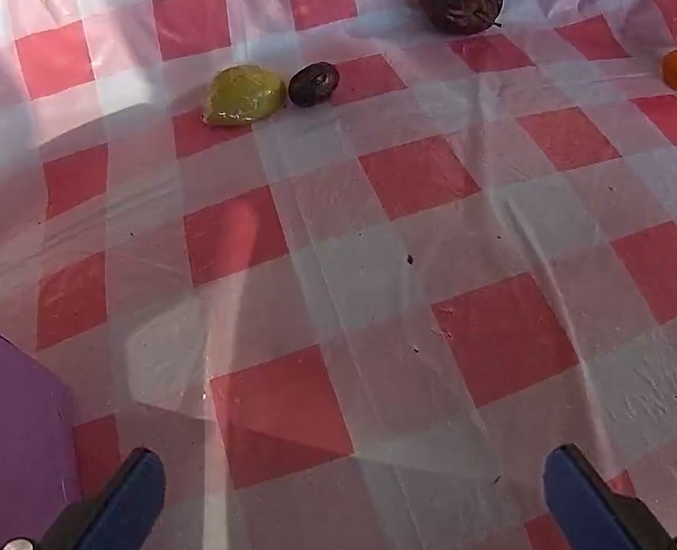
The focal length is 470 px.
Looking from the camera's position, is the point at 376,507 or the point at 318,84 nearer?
the point at 376,507

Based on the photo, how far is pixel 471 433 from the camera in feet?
0.618

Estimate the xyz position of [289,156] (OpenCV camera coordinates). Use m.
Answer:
(-0.031, -0.076, 0.291)

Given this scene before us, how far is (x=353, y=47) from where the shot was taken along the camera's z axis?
0.355 metres

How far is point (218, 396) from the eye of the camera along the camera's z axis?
0.213 m

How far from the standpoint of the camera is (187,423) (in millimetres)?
207

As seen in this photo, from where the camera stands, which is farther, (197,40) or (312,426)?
(197,40)

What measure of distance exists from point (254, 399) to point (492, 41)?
335 millimetres

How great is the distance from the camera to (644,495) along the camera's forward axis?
0.159m

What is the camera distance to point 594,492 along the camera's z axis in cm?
8.1

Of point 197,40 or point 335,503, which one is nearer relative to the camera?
point 335,503

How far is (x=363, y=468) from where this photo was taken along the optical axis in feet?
0.612

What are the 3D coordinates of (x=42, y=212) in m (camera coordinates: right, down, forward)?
(-0.227, -0.053, 0.306)

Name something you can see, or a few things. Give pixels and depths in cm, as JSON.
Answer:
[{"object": "red-and-white checked plastic tablecloth", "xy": [434, 317], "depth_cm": 22.0}, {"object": "yellow-green fruit", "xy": [243, 95], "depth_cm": 30.4}, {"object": "small dark wrinkled fruit", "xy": [315, 84], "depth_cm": 29.2}]

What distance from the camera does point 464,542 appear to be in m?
0.164

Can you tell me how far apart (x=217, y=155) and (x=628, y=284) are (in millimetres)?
265

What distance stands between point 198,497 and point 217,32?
0.327 metres

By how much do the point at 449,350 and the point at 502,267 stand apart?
2.16 inches
